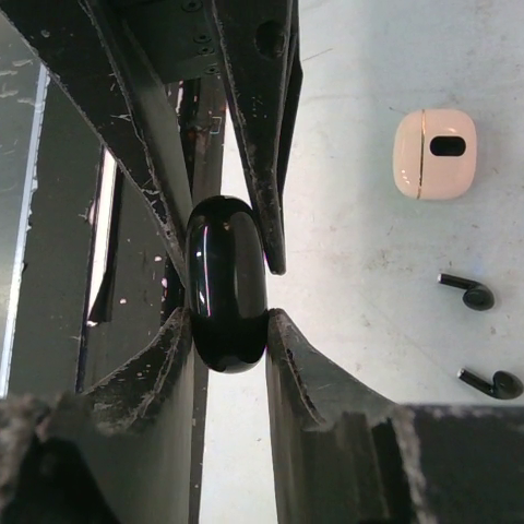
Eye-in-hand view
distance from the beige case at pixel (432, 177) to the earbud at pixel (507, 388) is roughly 12.0 centimetres
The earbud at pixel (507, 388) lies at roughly 24.4 centimetres from the camera.
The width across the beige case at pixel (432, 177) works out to 4.4 centimetres.
